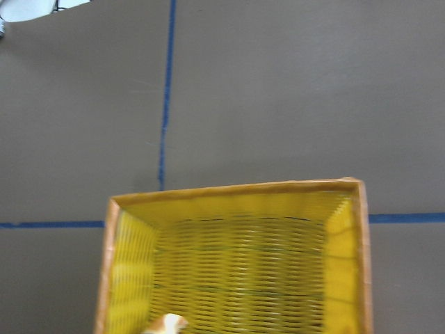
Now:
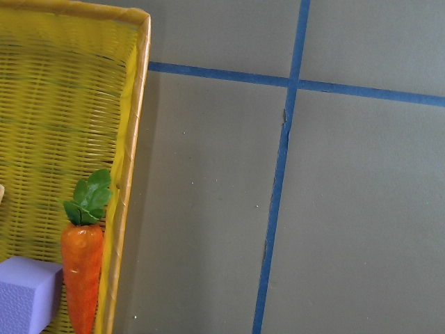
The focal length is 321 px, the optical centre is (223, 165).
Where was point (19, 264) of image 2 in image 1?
out of view
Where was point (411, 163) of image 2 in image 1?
out of view
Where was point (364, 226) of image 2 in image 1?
out of view
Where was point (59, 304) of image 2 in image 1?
out of view
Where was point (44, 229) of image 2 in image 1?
out of view
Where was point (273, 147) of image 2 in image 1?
hidden
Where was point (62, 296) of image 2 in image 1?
out of view
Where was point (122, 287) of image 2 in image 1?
out of view
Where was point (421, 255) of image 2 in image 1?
out of view
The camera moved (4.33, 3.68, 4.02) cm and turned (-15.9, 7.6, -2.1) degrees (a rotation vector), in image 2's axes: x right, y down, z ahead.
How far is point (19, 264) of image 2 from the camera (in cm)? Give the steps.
Same point in image 1: out of view, so can't triangulate
Depth by eye ≈ 34.9 cm
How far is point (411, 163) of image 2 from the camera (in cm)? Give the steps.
Same point in image 1: out of view, so can't triangulate
Depth by eye ≈ 35.0 cm
